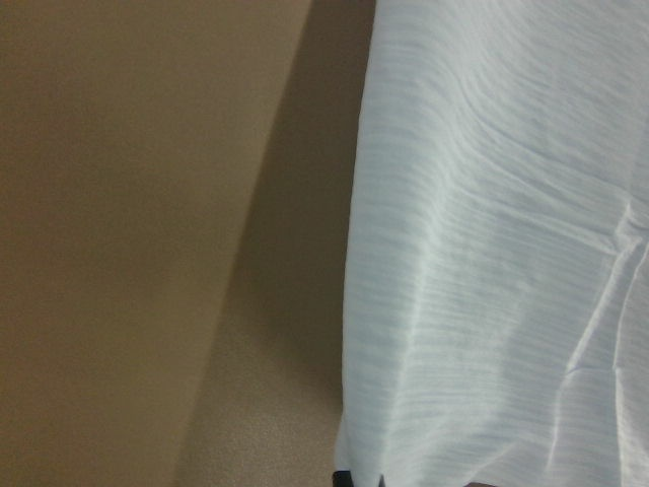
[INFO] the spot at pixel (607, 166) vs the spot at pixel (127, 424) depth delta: 57 mm
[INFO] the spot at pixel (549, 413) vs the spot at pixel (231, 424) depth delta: 45 mm
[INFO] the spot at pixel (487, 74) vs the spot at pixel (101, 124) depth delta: 41 mm
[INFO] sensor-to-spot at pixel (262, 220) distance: 180 mm
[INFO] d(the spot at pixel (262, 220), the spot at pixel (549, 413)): 169 mm
